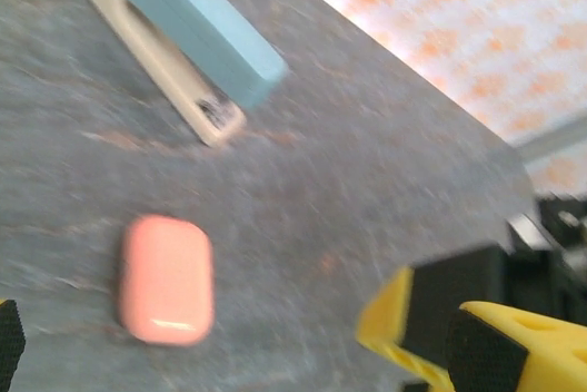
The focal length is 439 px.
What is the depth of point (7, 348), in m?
0.090
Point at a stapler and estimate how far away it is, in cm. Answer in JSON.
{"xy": [173, 26], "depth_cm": 25.7}
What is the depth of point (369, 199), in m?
0.384
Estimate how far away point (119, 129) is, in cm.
24.9
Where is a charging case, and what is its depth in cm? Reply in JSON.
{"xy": [166, 277], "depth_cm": 20.2}
